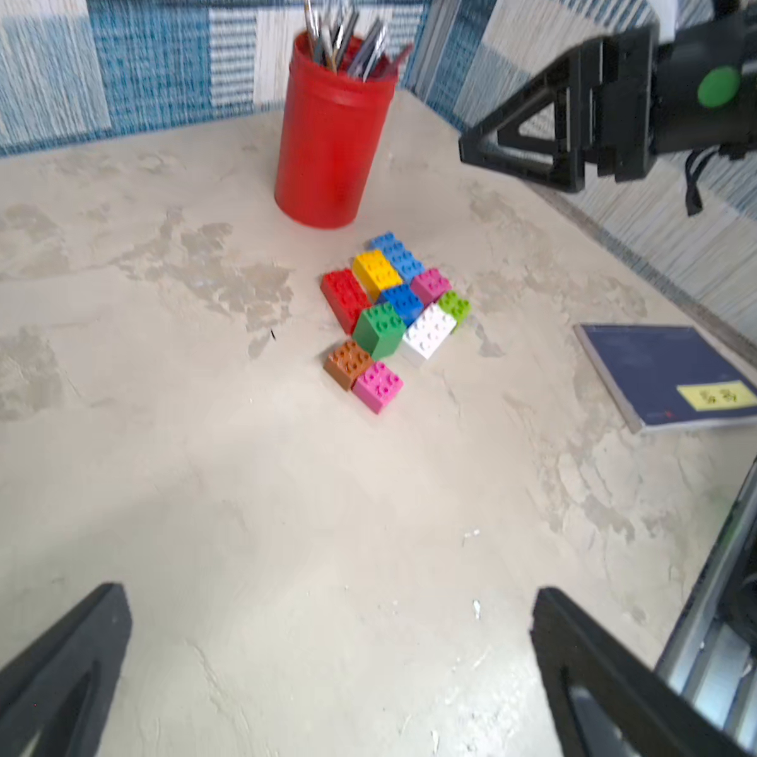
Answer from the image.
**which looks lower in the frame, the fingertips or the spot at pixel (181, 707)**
The spot at pixel (181, 707)

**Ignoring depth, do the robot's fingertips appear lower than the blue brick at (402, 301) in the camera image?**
Yes

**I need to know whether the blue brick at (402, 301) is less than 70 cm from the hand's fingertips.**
Yes

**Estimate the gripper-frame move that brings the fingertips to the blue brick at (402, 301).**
Right: 6.2 cm, down: 4.1 cm, forward: 32.1 cm

